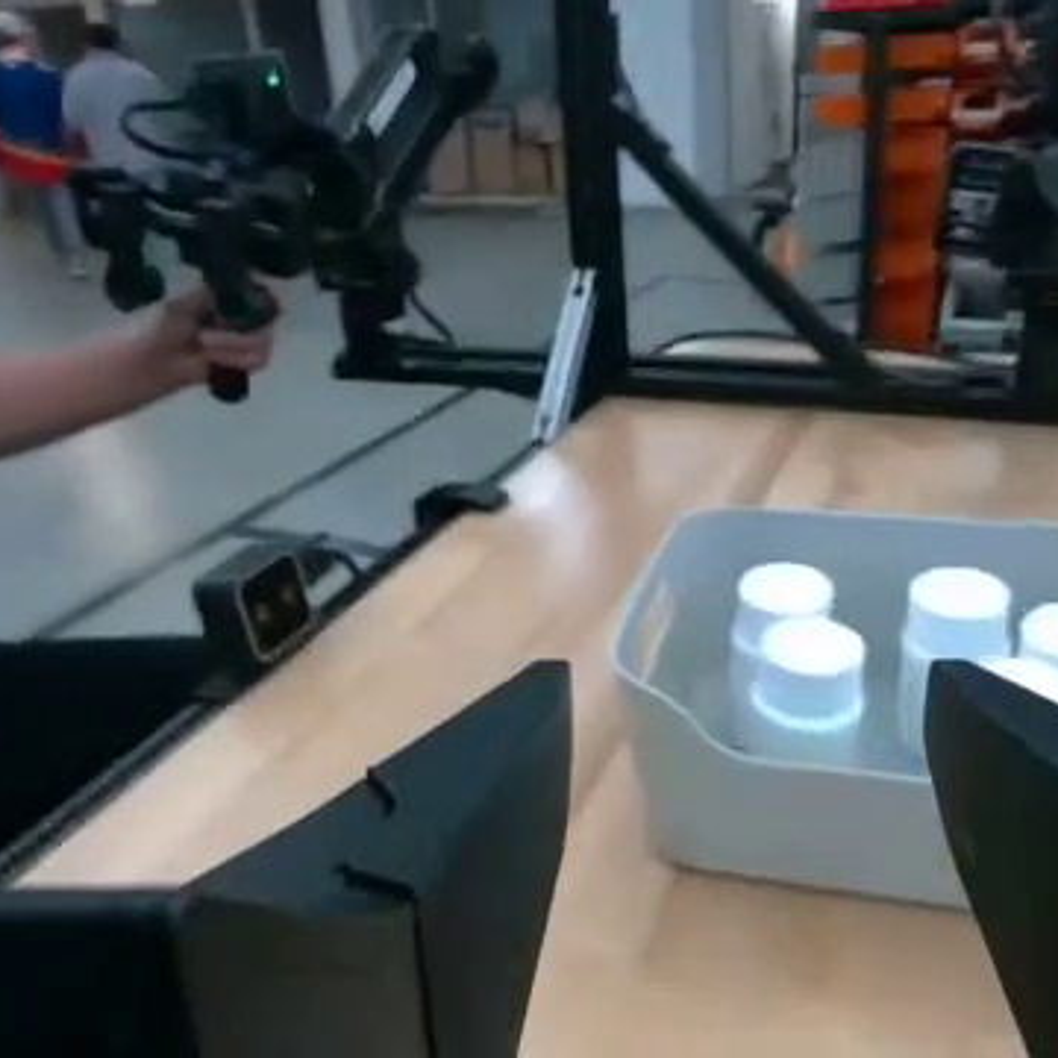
[request] How broad is the white cap at <809, 677>?
[reply] 34mm
[request] From the camera, how far is the white cap at <809, 677>?
[reply] 314mm
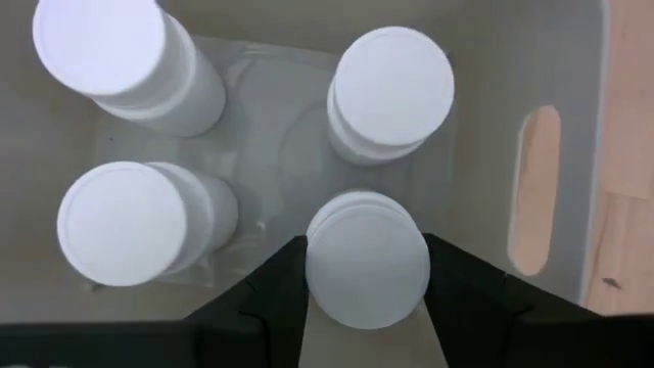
[request] From the camera, how far is the white cap at <121, 220>?
[reply] 92mm
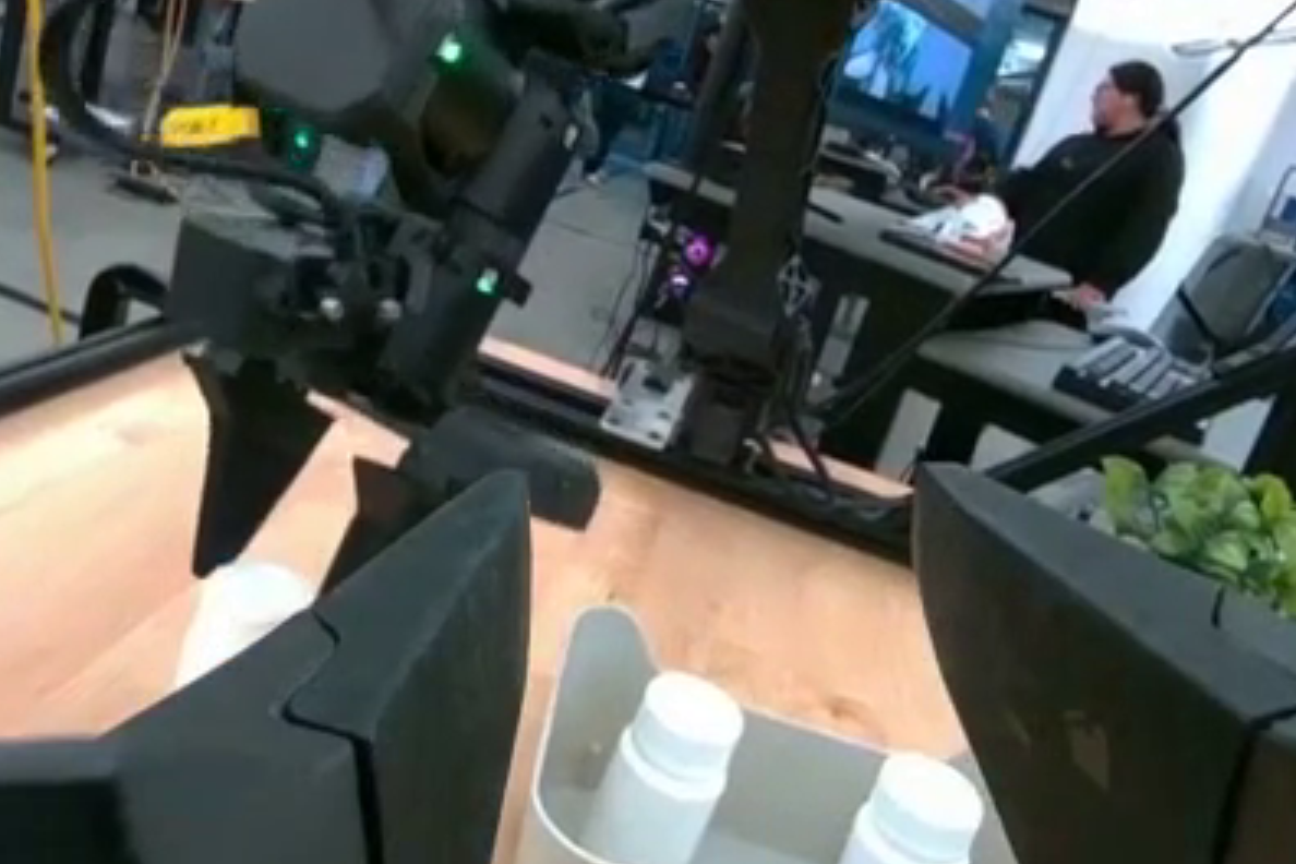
[request] From the camera, how far is the white cap at <685, 728>?
[reply] 362mm
